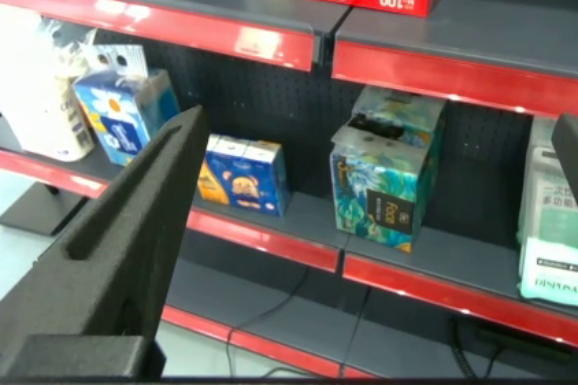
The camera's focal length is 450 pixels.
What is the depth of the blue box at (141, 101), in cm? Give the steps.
True size ≈ 14.8 cm
Endpoints: (92, 126), (170, 87)
Apparent size = √((170 − 92)² + (126 − 87)²) = 87 px
Depth = focal length × true size / apparent size = 450 × 14.8 / 87 = 76.6 cm
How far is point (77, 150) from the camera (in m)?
0.830
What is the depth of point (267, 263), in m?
1.060
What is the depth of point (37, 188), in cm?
132.6
